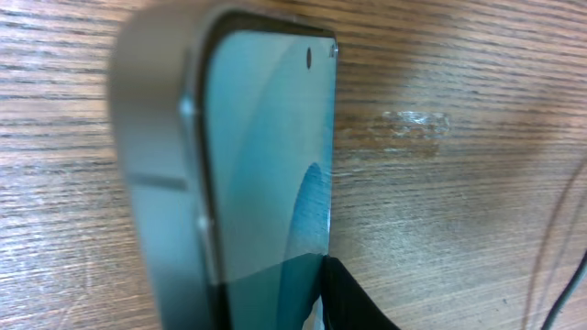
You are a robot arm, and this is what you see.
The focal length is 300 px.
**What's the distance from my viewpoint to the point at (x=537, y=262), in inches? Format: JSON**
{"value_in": 6.7}

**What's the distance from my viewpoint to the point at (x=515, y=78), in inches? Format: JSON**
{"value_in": 4.5}

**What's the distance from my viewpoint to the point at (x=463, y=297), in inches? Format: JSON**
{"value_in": 6.2}

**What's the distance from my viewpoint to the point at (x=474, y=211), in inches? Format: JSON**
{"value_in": 5.3}

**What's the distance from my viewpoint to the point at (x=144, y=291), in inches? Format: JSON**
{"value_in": 3.6}

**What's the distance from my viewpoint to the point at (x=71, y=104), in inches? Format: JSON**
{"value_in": 2.7}

